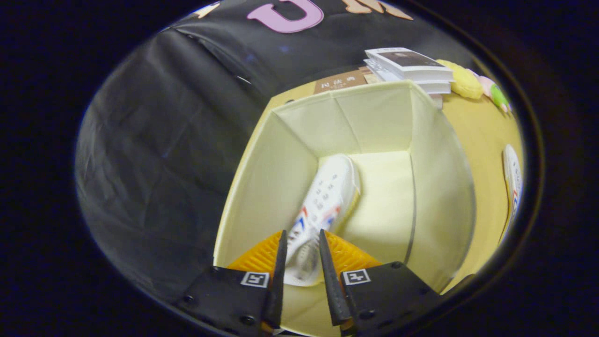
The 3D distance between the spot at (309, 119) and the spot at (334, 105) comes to 4.9 centimetres.
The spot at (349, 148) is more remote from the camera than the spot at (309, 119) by 4.0 centimetres.
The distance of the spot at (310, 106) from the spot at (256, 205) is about 15.9 centimetres.
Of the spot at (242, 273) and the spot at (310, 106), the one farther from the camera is the spot at (310, 106).
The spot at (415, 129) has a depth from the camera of 15.3 centimetres.
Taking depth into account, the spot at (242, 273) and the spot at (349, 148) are 24.7 centimetres apart.
